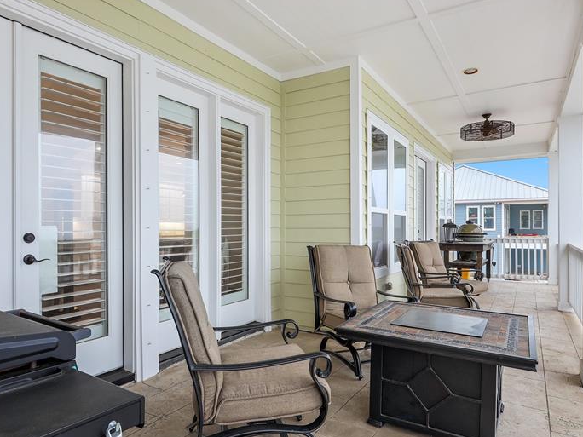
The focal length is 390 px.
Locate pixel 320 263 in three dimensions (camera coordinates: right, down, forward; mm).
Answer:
(270, 418, 3586)

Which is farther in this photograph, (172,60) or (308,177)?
(308,177)

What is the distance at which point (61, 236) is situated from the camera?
103 inches

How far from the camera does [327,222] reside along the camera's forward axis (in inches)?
167

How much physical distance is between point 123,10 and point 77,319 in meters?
2.22

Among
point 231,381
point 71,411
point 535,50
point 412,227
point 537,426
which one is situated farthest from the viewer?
point 412,227

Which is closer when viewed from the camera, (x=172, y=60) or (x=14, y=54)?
(x=14, y=54)

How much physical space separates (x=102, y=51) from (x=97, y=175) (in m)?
0.87

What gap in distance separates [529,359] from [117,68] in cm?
321

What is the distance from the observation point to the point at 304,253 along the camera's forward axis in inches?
173

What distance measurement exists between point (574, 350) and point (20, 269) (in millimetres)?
4546

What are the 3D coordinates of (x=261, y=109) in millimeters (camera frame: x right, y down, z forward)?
(-326, -1172, 4251)

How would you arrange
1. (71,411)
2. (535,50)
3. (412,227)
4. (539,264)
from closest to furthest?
(71,411)
(535,50)
(412,227)
(539,264)

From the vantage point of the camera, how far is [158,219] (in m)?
3.19

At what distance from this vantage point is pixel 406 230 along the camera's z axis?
587cm

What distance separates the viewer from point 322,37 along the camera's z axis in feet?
12.2

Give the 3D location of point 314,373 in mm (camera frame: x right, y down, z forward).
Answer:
(107, 737, 1839)

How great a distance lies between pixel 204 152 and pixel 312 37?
1482mm

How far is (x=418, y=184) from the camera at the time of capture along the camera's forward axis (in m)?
6.92

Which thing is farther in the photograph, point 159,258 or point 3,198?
point 159,258

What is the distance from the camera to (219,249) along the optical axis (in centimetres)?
380

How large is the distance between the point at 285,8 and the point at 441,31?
146cm

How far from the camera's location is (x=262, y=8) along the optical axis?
10.6 feet
